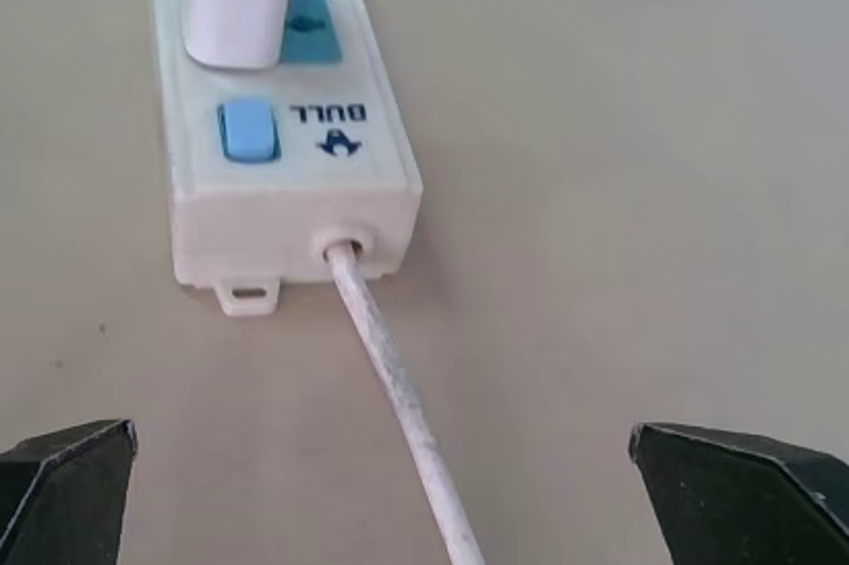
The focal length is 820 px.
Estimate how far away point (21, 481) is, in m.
0.072
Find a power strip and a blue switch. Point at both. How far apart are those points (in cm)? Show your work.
Power strip: at (293, 160), depth: about 18.0 cm
Blue switch: at (245, 119), depth: about 18.1 cm
Difference across the image: about 1.4 cm
Depth difference = 18.1 - 18.0 = 0.1 cm
Distance = sqrt(difference across the image^2 + depth difference^2) = sqrt(1.4^2 + 0.1^2) = 1.4 cm
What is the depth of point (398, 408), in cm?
16.4
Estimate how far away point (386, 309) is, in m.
0.213
